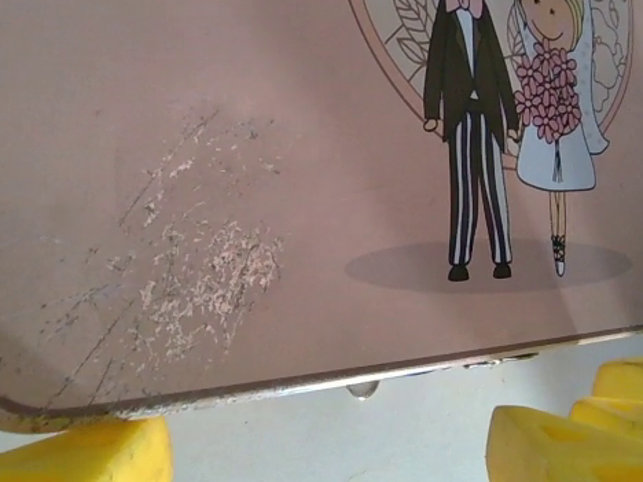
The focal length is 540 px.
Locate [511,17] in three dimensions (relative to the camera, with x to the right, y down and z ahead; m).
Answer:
(0.047, -0.056, 0.133)

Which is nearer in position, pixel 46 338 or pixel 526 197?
pixel 46 338

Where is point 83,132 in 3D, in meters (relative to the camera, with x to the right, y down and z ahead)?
(-0.035, -0.016, 0.078)

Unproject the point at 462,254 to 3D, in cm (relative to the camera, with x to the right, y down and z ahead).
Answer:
(3.1, 0.3, 12.0)

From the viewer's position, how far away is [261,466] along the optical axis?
0.605ft

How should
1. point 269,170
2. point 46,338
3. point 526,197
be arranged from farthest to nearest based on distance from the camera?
point 526,197
point 269,170
point 46,338

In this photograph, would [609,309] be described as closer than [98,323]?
No

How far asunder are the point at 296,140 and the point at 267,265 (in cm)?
2.4

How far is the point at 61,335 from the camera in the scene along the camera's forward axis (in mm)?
76

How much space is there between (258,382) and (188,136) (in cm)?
4.2

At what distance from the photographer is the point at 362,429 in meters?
0.21

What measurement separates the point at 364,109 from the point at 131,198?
0.05 meters

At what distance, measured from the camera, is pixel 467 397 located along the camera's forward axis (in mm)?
243

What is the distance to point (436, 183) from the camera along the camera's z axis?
0.385 ft

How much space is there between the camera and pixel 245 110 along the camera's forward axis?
93 millimetres

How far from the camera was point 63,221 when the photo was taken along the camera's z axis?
0.08 meters

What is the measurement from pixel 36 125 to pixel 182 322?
36mm

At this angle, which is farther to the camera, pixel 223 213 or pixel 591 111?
pixel 591 111

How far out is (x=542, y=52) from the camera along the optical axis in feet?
0.46

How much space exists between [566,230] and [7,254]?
0.427 ft

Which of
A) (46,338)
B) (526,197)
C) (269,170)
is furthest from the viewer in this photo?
(526,197)

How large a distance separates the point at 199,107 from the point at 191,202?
16mm

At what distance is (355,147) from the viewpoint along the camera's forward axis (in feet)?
0.35
